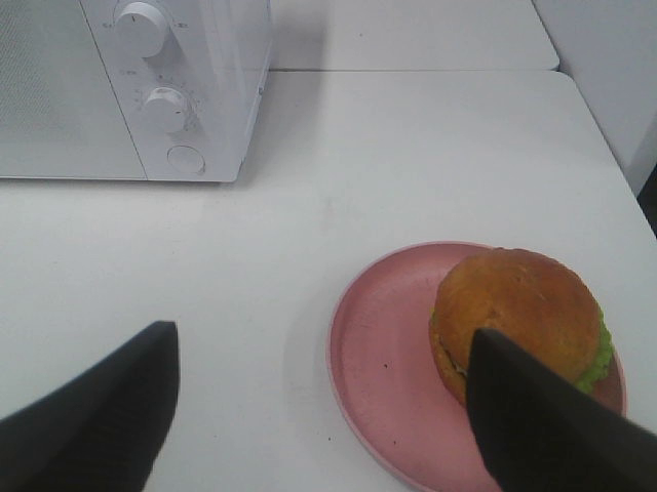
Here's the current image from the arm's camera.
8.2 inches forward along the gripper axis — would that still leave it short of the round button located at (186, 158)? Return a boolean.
true

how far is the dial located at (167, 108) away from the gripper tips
approximately 14.6 inches

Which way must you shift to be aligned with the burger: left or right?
right

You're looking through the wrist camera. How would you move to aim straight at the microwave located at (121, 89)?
left 6.7 inches, up 0.9 inches

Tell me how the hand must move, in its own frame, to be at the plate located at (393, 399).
right 2.0 inches, down 7.0 inches, forward 7.9 inches

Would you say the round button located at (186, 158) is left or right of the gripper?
left

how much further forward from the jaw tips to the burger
approximately 6.9 inches

